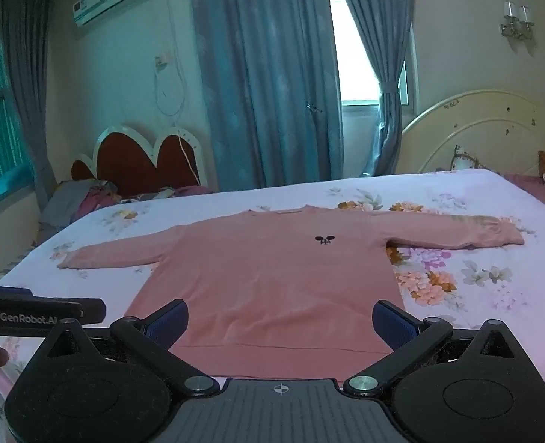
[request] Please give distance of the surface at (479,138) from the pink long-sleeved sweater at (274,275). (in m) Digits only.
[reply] 1.80
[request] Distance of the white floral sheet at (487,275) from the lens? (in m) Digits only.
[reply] 0.41
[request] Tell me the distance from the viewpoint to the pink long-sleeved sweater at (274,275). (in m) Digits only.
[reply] 0.53
